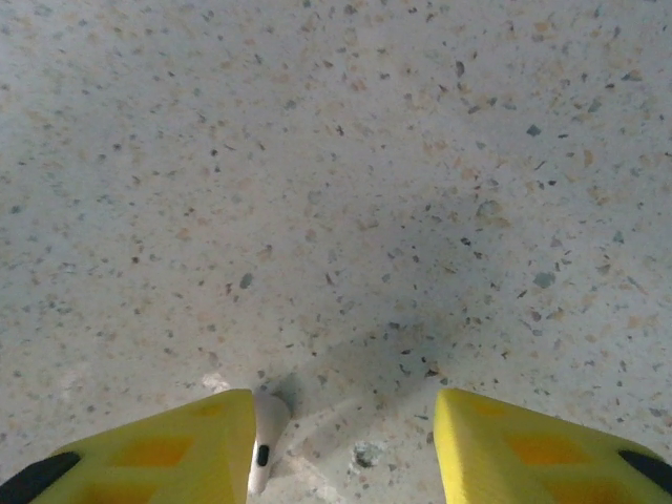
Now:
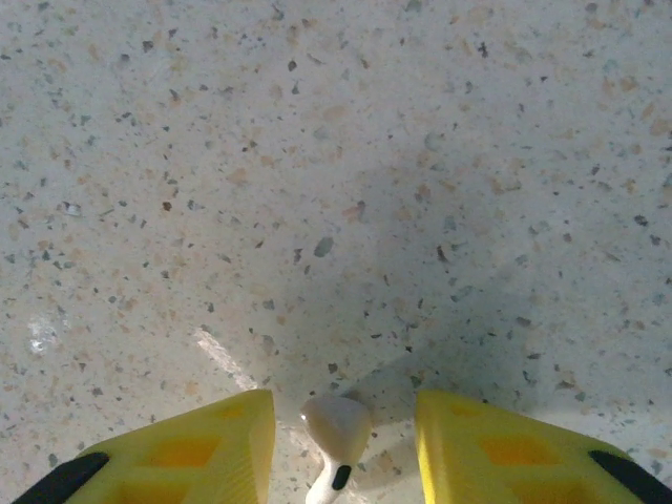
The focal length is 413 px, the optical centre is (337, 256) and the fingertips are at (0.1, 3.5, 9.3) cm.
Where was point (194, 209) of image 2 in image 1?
[155, 260]
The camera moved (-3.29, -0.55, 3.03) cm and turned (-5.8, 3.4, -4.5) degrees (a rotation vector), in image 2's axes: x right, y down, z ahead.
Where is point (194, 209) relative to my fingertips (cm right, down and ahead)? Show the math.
Match in image 1: (155, 260)
Lens distortion: small
With the camera's turn undone = (155, 260) rotated by (5.8, -3.4, 4.5) degrees = (126, 202)
Parallax in x = 126 - 194 = -68 px
Pixels from centre = 126 - 337 = -211 px
Depth = (focal length * move right - pixels from centre * move ahead) / parallax = (413 * (-3.29) - (-211) * 3.03) / (-68) = (-1358.77 - (-639.33)) / (-68) = -719.44 / (-68) = 10.6 cm
Right of the camera = (x - centre x) * depth / focal length = (194 - 337) * 10.6 / 413 = -3.7 cm
Down from the camera = (y - centre y) * depth / focal length = (209 - 256) * 10.6 / 413 = -1.2 cm
From the fingertips = (right, down, depth) - fingertips = (-3.7, -1.2, 10.6) - (0.1, 3.5, 9.3) = (-3.8, -4.7, 1.3) cm
Is that point where the fingertips would close? no
